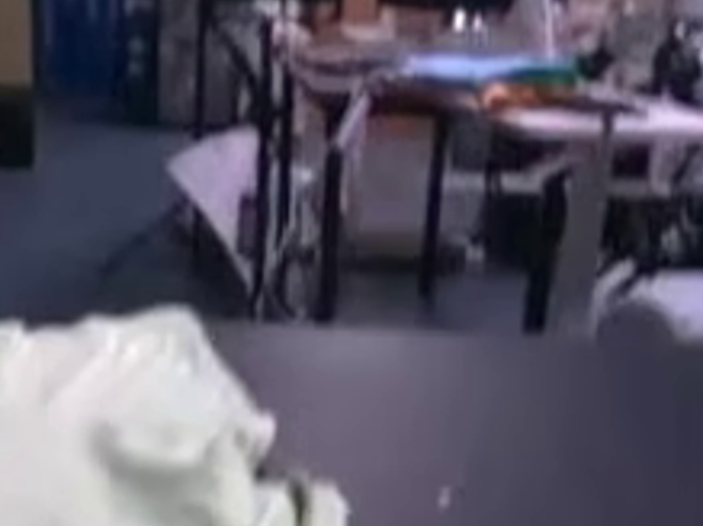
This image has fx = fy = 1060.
Prompt: How far is the spot at pixel (56, 306) to the spot at pixel (502, 373)? (Unit: meters) Roughly is fine. Digits only.
Response: 2.8

Prompt: Please tell me the depth of the spot at pixel (608, 482) as seen from the camera. (Unit: meters) Roughly is fine. Digits only.
Response: 0.5

Prompt: I'd like the distance from the camera to the spot at pixel (624, 133). (Unit: meters) Roughly is fine. Digits only.
Response: 1.6

Prompt: delta depth the spot at pixel (149, 290) vs the spot at pixel (537, 101)? (Unit: meters) Roughly is fine. Digits only.
Response: 1.7

Prompt: Which object lies further away from the lens, the spot at pixel (499, 299) or the spot at pixel (502, 373)?
Response: spot at pixel (499, 299)

Prompt: Need depth of the spot at pixel (56, 306) from the camera. (Unit: meters) Roughly is fine. Digits only.
Response: 3.2

Prompt: Estimate, in the real 3D scene, the distance from the spot at pixel (499, 299) to the spot at pixel (149, 290). (Unit: meters) Roughly is fine. Digits only.
Response: 1.1

